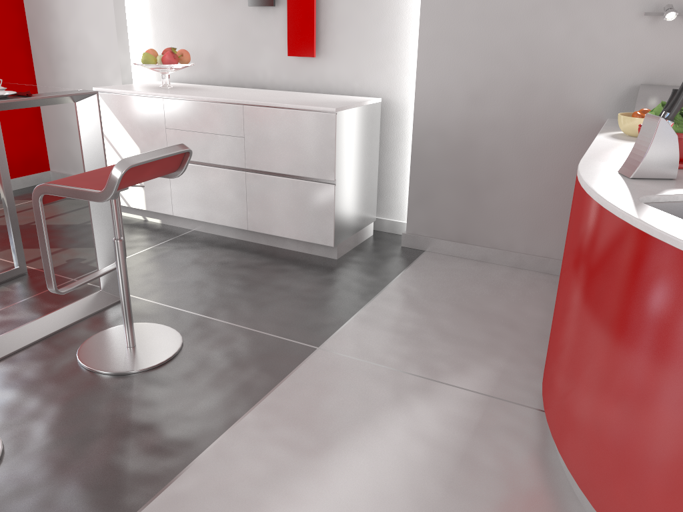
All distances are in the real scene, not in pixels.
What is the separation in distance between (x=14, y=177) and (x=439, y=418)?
420cm

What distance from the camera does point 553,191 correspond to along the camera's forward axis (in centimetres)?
322

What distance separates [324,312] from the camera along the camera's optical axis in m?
2.84

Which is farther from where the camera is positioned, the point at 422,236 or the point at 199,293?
the point at 422,236

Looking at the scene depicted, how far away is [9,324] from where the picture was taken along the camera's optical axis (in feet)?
8.74

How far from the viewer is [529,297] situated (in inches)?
120

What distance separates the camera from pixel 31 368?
2.33 metres

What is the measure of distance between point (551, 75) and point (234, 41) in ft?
7.10

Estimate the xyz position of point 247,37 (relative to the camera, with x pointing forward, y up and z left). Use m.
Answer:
(4.03, 1.49, 0.64)

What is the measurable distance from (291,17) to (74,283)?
2272mm

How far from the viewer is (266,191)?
11.5ft

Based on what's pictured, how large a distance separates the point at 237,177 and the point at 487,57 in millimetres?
1580

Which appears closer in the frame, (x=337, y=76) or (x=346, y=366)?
(x=346, y=366)

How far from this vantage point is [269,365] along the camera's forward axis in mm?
2389

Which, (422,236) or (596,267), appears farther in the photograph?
(422,236)

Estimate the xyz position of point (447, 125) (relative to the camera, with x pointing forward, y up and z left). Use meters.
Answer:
(3.38, 0.74, -0.60)

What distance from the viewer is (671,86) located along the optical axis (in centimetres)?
278

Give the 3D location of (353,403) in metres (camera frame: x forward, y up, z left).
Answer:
(2.16, -0.54, -0.05)

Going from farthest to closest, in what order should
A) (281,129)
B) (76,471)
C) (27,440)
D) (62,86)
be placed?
(62,86) > (281,129) > (27,440) > (76,471)

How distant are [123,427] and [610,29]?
278 centimetres

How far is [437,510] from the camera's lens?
1684 mm

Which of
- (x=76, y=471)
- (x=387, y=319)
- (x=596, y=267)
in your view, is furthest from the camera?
(x=387, y=319)

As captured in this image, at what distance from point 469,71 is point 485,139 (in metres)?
0.38
